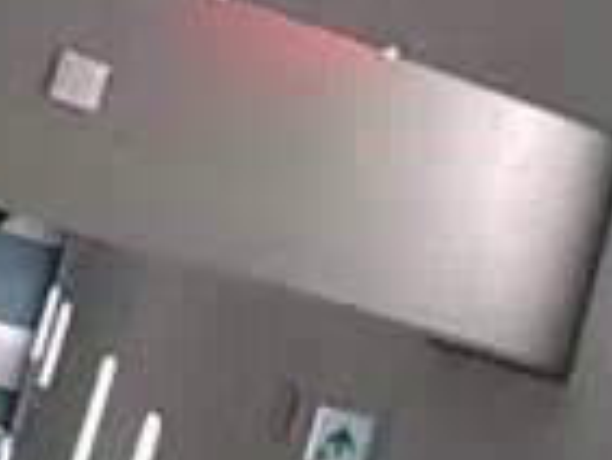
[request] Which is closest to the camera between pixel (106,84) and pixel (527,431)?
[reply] pixel (106,84)
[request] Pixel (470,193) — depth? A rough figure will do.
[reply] around 2.6 m
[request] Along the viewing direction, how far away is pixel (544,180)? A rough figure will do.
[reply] around 2.7 m
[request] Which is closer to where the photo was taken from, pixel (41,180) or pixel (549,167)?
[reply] pixel (41,180)
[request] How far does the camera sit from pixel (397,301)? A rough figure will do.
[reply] around 2.5 m
